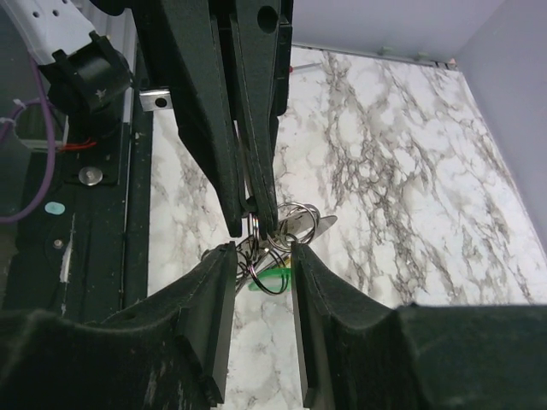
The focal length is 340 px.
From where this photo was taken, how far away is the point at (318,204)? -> 54.5 cm
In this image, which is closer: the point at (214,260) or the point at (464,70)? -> The point at (214,260)
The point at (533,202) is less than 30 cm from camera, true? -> No
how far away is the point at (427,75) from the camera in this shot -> 76.5 cm
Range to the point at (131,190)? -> 48.0 cm
